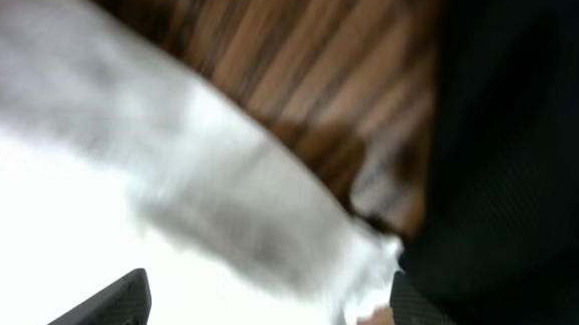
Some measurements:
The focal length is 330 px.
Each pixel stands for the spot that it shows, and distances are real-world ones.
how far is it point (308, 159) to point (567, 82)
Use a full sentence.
Taking depth into account, point (308, 159) and point (567, 82) are 4.6 centimeters apart.
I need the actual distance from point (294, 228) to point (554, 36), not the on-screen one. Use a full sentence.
A straight line from point (294, 228) to point (554, 36) would be 6.7 centimeters long.
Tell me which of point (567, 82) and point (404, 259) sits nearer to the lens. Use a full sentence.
Looking at point (567, 82) and point (404, 259), what sits nearer the lens is point (567, 82).
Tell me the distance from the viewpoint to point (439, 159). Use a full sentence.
The camera sees point (439, 159) at a depth of 6.5 centimeters.
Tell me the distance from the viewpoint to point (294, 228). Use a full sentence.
Measured from the camera, point (294, 228) is 9.0 centimeters away.
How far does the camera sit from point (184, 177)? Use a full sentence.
The range from the camera to point (184, 177) is 7.9 centimeters.
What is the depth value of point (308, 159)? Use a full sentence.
The distance between the lens and point (308, 159) is 7.6 centimeters.
